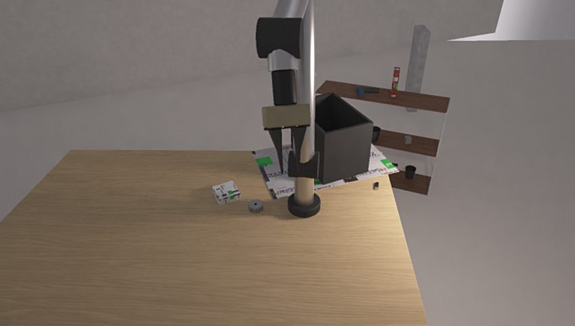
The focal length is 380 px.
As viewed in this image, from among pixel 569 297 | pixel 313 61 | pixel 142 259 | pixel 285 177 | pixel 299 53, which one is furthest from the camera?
pixel 569 297

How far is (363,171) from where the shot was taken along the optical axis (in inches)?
59.26

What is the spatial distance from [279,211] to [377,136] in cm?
150.8

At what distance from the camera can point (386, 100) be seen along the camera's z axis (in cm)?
249.8

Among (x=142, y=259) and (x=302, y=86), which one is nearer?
(x=302, y=86)

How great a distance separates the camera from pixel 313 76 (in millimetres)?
1073

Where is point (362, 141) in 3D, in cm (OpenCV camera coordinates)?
(27.7, -7.9, 142.1)

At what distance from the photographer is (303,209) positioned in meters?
1.294

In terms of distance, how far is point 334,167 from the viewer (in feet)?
4.697

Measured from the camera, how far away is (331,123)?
5.524ft

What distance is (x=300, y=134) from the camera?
88.8 centimetres

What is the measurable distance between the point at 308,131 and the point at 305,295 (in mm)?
469

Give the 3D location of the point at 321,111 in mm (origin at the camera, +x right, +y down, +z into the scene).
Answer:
(146, -221, 1637)

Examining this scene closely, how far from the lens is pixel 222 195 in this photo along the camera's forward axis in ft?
4.514

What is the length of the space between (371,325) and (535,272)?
5.397ft

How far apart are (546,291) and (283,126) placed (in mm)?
1941

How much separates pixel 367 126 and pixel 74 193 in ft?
3.689

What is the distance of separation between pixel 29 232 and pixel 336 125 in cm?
120.0

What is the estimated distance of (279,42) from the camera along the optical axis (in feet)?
2.698

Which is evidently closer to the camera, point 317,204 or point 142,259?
point 142,259

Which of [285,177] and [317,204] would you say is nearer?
[317,204]

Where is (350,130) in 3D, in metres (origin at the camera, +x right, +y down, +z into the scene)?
(0.226, -0.117, 1.369)

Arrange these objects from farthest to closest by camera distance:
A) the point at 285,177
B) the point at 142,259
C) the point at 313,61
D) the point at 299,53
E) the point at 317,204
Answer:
1. the point at 285,177
2. the point at 317,204
3. the point at 142,259
4. the point at 313,61
5. the point at 299,53
